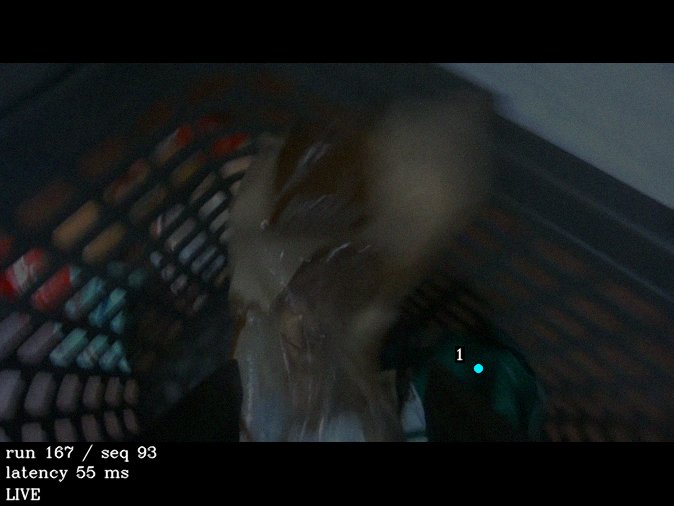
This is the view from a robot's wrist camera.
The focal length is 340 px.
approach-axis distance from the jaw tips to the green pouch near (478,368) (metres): 0.081
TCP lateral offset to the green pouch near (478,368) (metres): right: 0.084
